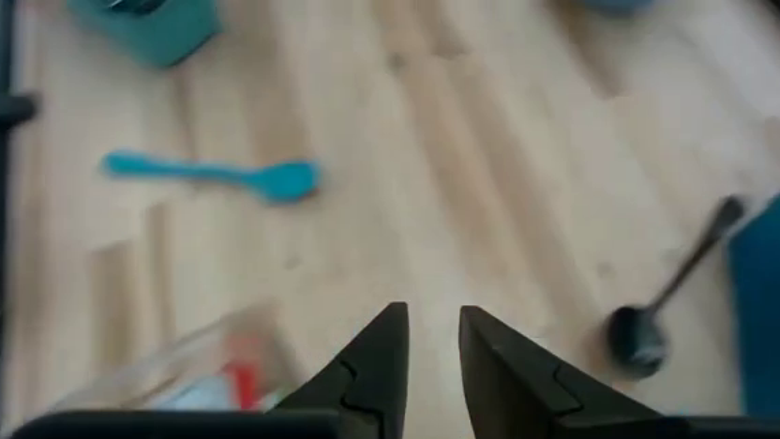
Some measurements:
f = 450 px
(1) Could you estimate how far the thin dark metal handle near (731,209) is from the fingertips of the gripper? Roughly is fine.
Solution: 15 in
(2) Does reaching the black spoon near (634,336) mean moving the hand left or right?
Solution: right
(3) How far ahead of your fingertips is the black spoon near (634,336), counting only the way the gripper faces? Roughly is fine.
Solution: 6 in
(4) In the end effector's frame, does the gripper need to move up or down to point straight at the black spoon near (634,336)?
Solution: down
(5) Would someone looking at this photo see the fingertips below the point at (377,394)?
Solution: no
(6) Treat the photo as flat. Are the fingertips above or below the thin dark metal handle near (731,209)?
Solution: below
